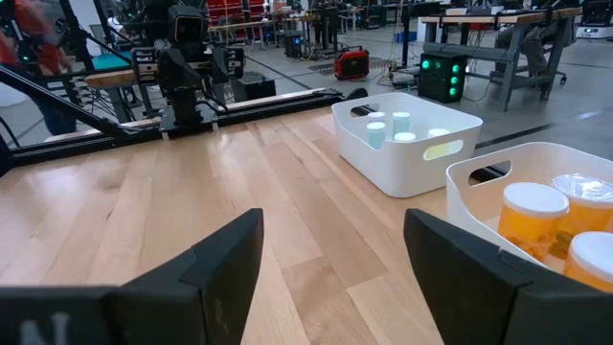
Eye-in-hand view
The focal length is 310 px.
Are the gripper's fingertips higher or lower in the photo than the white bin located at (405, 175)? lower
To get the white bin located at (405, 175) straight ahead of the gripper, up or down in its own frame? down
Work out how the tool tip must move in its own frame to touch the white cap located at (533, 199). 18.1 cm right / 5.6 cm down / 14.0 cm forward
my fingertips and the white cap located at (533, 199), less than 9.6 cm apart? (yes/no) no
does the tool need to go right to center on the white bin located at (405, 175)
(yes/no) yes
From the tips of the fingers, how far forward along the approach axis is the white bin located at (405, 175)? about 25.8 cm
